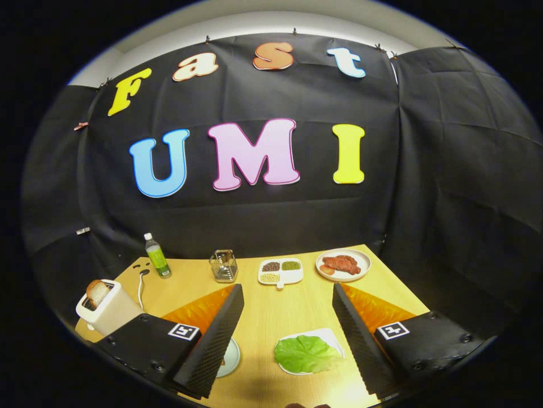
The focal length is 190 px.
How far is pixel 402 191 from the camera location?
0.80 meters

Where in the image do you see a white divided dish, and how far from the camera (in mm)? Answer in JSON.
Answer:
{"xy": [281, 272], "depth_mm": 607}

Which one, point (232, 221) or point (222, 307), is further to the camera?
point (232, 221)

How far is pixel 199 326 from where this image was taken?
0.252 feet

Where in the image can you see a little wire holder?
(224, 266)

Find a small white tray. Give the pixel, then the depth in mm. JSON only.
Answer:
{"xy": [334, 339], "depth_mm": 284}

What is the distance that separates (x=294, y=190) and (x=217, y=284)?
52.9 centimetres

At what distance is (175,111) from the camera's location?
2.176ft

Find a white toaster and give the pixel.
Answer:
(109, 309)

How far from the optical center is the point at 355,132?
0.73 meters

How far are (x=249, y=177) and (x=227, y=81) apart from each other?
53.4cm

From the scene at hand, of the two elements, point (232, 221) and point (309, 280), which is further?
point (232, 221)

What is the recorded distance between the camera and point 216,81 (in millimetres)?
639

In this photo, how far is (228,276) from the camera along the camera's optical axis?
1.960ft

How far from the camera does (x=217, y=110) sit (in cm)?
67.8

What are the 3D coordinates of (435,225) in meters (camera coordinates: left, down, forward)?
(-0.788, 0.109, 0.635)

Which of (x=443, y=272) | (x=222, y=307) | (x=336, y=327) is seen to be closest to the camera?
(x=222, y=307)

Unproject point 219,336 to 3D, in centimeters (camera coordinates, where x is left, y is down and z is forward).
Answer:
(3.2, 8.4, 7.5)

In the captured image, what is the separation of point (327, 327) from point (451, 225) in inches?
29.71

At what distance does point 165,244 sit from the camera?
0.81m

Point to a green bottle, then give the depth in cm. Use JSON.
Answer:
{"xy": [156, 256], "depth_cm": 60.3}

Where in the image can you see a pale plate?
[231, 358]

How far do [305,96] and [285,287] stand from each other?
0.87m
